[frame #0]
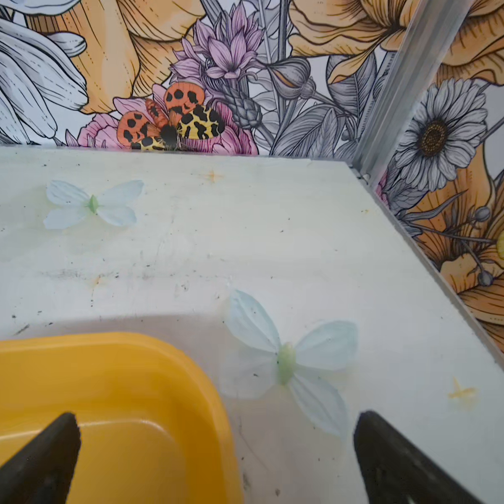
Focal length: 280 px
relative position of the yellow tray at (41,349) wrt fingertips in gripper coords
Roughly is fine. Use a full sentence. For the tool tip to get to the yellow tray at (41,349), move it 7 centimetres left, 0 centimetres up and 3 centimetres forward.
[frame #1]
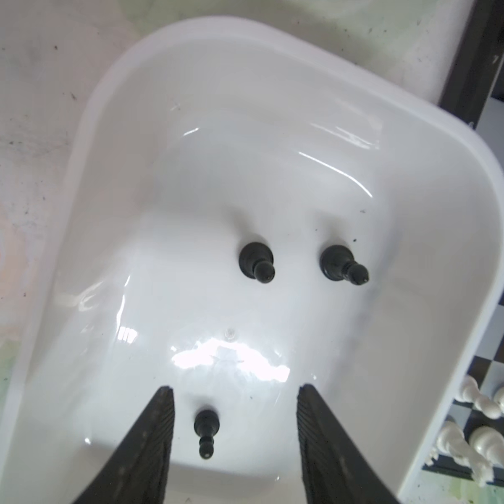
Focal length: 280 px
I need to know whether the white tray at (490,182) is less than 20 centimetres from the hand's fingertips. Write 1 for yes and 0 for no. 1
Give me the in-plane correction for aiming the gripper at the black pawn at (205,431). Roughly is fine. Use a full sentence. To point right at the black pawn at (205,431), I need to shift 2 centimetres left and 8 centimetres down.
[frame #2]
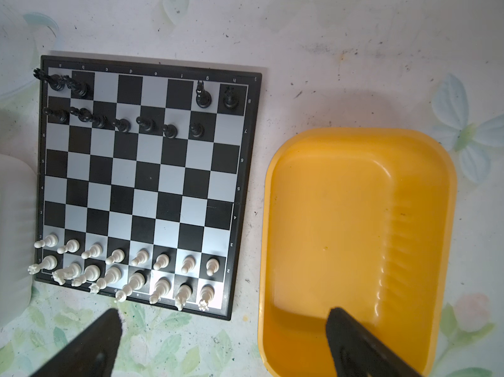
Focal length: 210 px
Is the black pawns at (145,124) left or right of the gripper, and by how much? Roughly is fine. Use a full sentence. The off-center distance of the black pawns at (145,124) from the gripper centerline is 9 centimetres left.
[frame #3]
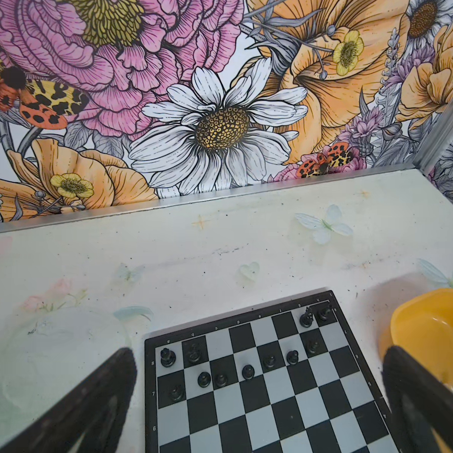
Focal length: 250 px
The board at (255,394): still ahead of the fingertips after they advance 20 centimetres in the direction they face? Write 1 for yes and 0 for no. 0
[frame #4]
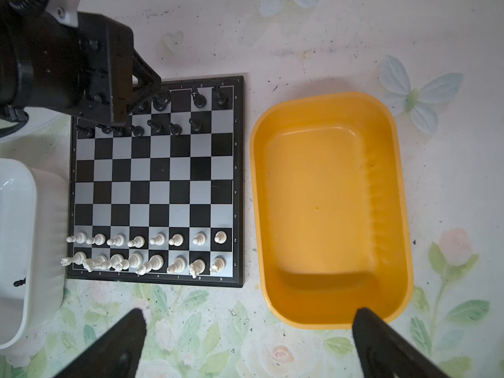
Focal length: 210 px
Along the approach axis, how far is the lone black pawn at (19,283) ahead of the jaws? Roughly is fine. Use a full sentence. Depth-wise, along the approach, the lone black pawn at (19,283) lies in front of the fingers by 19 centimetres.
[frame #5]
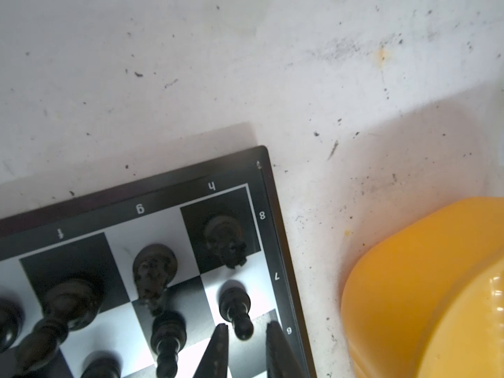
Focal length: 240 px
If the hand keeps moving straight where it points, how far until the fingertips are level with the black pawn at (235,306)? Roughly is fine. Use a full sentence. Counting only the direction the gripper points, the black pawn at (235,306) is ahead of the jaw tips by 2 centimetres.
